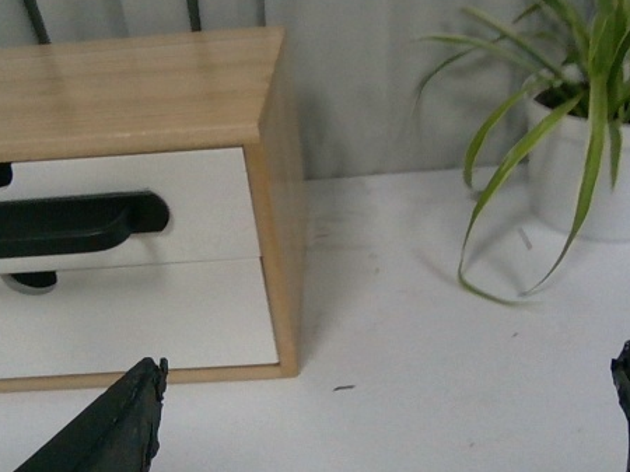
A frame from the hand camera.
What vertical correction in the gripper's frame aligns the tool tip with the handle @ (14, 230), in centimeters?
10 centimeters down

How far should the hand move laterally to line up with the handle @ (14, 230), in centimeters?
19 centimeters to the left

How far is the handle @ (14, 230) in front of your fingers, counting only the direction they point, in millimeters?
~215 millimeters

